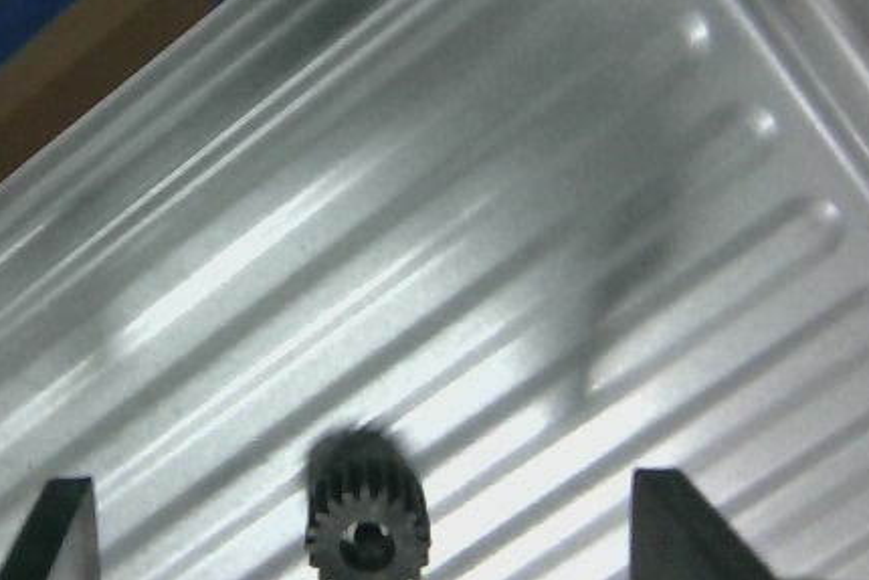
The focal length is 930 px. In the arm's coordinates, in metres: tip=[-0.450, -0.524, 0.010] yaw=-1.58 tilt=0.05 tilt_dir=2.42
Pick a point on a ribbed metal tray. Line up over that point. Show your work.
Ribbed metal tray: pixel (534, 176)
Where the gripper would land: (360, 506)
Error right in the image ≈ 0.029 m
Error up in the image ≈ 0.056 m
Image right, in the arm's axes = (cos(yaw), sin(yaw)) = (cos(-1.58), sin(-1.58)) = (-0.009, -1.000)
Image up, in the arm's axes = (-sin(yaw), cos(yaw)) = (1.000, -0.009)
Move = error right × image right + error up × image up = 0.029 × (-0.009, -1.000) + 0.056 × (1.000, -0.009) = (0.056, -0.030) m
Goal = tip + move = (-0.450, -0.524) + (0.056, -0.030) = (-0.394, -0.554) m
Length of the move = √(0.056² + (-0.030)²) = 0.064 m
Lined up already (within 0.02 m)? 0.064 ≥ 0.02, so no
